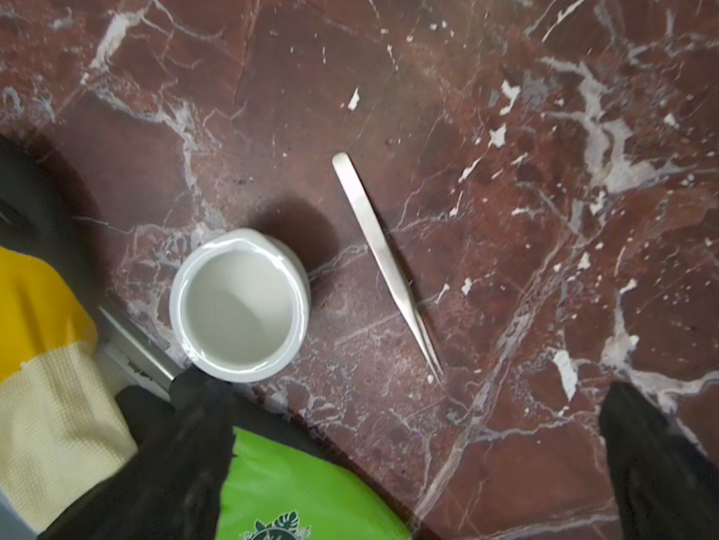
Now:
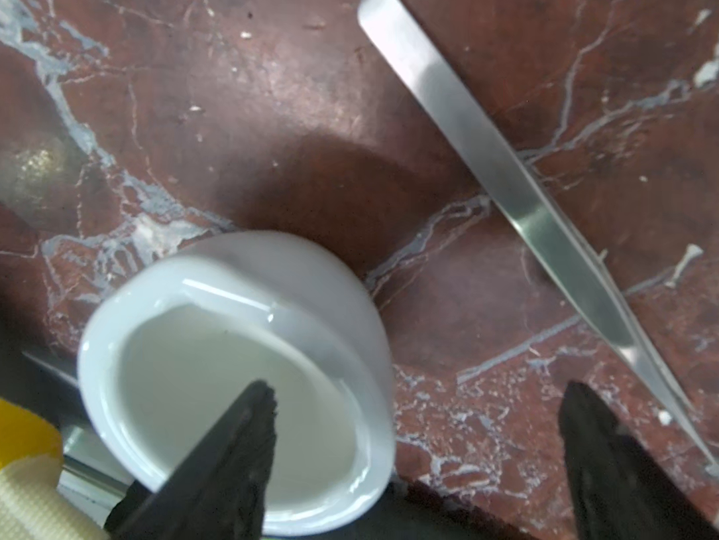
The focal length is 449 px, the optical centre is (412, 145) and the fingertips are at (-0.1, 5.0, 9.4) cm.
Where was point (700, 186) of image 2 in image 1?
[449, 258]
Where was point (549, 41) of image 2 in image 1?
[400, 187]
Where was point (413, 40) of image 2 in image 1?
[351, 174]
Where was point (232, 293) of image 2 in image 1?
[263, 246]
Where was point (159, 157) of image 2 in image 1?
[224, 196]
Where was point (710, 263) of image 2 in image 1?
[452, 294]
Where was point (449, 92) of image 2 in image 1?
[360, 198]
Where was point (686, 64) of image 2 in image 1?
[447, 207]
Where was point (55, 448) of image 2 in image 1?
[96, 343]
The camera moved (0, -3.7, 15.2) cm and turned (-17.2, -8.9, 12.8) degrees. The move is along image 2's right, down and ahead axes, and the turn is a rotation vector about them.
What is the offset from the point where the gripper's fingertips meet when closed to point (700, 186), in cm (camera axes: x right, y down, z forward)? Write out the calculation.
Match in image 1: (449, 258)
Lens distortion: small
Corrected for the turn = (449, 258) rotated by (17.2, 8.9, -12.8) degrees = (528, 104)
Parallax in x = 528 - 700 = -172 px
Pixels from centre = 528 - 412 = 116 px
Depth = (focal length × move right - pixels from centre × move ahead) / parallax = (449 × 0 - 116 × 15.2) / (-172) = (0 - 1763.2) / (-172) = -1763.2 / (-172) = 10.3 cm
Right of the camera = (x - centre x) × depth / focal length = (700 - 412) × 10.3 / 449 = 6.6 cm
Down from the camera = (y - centre y) × depth / focal length = (186 - 145) × 10.3 / 449 = 0.9 cm
From the fingertips = (right, down, depth) - fingertips = (6.6, 0.9, 10.3) - (-0.1, 5.0, 9.4) = (6.7, -4.1, 0.9) cm
Is that point where the fingertips would close? no
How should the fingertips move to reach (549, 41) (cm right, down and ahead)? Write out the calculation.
Match in image 1: (400, 187)
Lens distortion: small
Corrected for the turn = (400, 187) rotated by (17.2, 8.9, -12.8) degrees = (465, 45)
Parallax in x = 465 - 549 = -84 px
Pixels from centre = 465 - 412 = 53 px
Depth = (focal length × move right - pixels from centre × move ahead) / parallax = (449 × 0 - 53 × 15.2) / (-84) = (0 - 805.6) / (-84) = -805.6 / (-84) = 9.6 cm
Right of the camera = (x - centre x) × depth / focal length = (549 - 412) × 9.6 / 449 = 2.9 cm
Down from the camera = (y - centre y) × depth / focal length = (41 - 145) × 9.6 / 449 = -2.2 cm
From the fingertips = (right, down, depth) - fingertips = (2.9, -2.2, 9.6) - (-0.1, 5.0, 9.4) = (3.0, -7.2, 0.2) cm
Is that point where the fingertips would close? no
